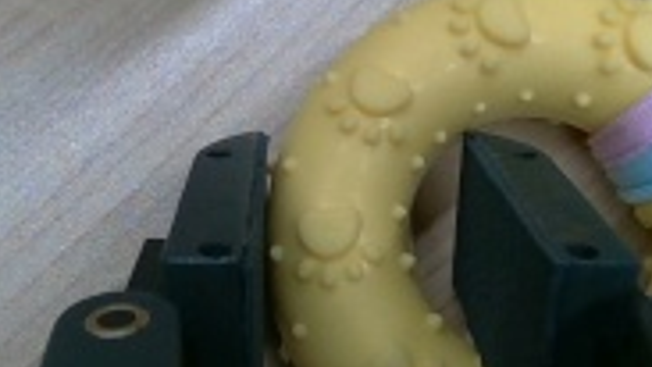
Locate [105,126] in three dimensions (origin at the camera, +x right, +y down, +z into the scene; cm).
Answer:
(-3.4, -0.9, 11.7)

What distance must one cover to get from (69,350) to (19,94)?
6.6cm

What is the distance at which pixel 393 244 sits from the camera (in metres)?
0.086

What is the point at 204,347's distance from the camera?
7.3cm

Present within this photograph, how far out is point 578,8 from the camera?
0.089 meters

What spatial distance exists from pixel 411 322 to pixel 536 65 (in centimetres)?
3.2

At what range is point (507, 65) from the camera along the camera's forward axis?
89 mm

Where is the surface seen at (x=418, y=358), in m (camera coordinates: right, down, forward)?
(0.010, 0.018, 0.082)

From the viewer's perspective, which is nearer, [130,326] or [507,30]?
[130,326]

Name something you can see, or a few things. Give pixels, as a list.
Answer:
- yellow ring toy (425,244)

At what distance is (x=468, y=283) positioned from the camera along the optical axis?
0.289 feet

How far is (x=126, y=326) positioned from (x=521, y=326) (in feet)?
0.120

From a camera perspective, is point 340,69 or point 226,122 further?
point 226,122

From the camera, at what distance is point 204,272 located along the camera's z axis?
0.070m

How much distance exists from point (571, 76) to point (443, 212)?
0.023 meters

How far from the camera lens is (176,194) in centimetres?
11.5

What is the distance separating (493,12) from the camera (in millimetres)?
89

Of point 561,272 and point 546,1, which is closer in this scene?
point 561,272
